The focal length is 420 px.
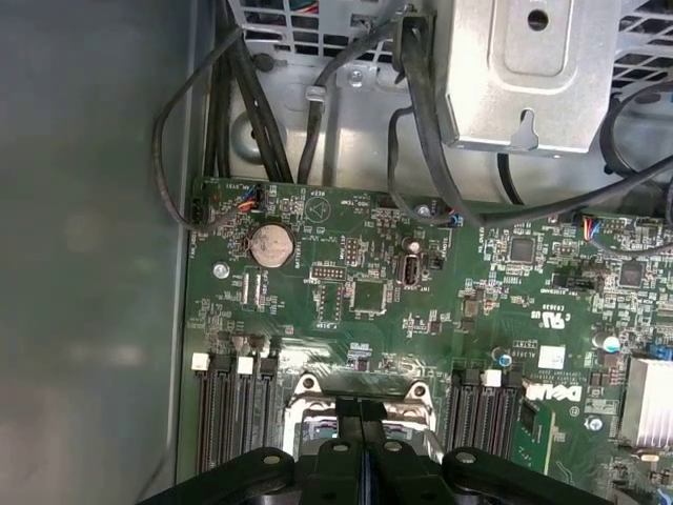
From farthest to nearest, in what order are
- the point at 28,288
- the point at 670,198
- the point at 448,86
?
the point at 670,198, the point at 448,86, the point at 28,288

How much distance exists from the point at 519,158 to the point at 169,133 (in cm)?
17.1

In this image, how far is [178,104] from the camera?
0.574ft

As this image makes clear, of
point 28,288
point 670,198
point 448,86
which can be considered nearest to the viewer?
point 28,288

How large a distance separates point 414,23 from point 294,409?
17.4 centimetres

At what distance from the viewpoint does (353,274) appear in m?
0.21

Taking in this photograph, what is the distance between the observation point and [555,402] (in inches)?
8.46

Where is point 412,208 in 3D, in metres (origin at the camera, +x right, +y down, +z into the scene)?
(0.038, -0.024, 0.204)

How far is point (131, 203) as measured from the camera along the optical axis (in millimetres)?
141

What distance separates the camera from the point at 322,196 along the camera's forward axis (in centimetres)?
20.3

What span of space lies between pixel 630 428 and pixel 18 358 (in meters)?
0.26

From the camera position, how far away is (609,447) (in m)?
0.22

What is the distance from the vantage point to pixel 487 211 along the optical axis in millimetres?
203

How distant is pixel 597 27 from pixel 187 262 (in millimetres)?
185

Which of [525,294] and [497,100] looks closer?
[497,100]

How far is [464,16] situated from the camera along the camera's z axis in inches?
4.64

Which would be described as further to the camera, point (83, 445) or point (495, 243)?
point (495, 243)

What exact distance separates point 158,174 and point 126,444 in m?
0.10

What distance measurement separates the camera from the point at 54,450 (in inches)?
4.21

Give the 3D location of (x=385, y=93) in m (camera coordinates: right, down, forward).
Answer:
(0.026, -0.085, 0.214)

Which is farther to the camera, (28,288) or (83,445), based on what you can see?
(83,445)

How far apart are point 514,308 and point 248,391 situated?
140 mm

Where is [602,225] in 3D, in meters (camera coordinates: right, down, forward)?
(0.135, -0.017, 0.208)
